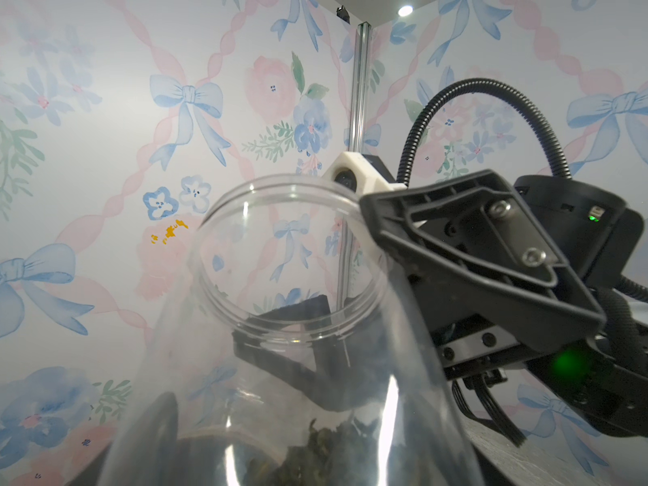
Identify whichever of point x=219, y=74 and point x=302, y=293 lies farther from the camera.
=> point x=219, y=74
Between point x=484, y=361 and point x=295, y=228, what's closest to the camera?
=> point x=295, y=228
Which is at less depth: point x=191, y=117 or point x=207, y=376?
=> point x=207, y=376
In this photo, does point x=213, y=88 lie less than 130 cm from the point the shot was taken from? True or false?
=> true
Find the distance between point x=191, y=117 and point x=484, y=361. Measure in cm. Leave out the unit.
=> 58.9
